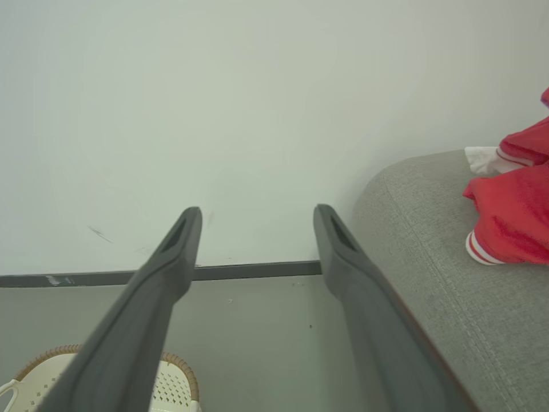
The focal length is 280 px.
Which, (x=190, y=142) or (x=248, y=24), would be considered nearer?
(x=248, y=24)

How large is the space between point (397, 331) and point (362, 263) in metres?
0.02

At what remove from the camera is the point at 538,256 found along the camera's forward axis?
0.694 feet

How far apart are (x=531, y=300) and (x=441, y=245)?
0.08 m

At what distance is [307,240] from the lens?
0.59m

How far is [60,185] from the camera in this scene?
0.49 m

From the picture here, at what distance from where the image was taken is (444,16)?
13.86 inches

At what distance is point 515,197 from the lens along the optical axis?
0.22 meters

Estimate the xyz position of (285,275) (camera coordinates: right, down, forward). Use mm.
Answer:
(24, 157, 658)

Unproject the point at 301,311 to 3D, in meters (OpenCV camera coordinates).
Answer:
(0.054, 0.215, 0.597)

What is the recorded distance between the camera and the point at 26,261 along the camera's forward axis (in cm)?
62.5

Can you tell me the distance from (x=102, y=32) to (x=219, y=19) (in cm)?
15.3

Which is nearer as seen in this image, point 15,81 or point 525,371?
point 525,371

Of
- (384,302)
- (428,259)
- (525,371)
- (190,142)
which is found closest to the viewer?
(384,302)

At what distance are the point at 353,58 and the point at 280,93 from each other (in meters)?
0.10

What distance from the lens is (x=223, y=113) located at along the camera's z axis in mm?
418

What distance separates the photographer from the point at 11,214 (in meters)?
0.53
